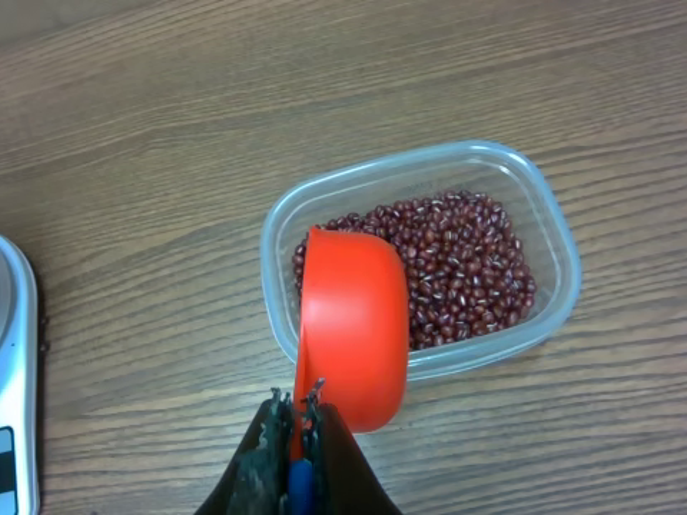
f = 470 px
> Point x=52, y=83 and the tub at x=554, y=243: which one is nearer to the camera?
tub at x=554, y=243
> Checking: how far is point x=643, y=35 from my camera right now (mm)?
371
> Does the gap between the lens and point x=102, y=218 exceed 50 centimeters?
no
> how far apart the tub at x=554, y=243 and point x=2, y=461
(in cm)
35.3
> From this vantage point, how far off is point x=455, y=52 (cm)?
38.1
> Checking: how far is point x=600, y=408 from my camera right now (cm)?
28.1
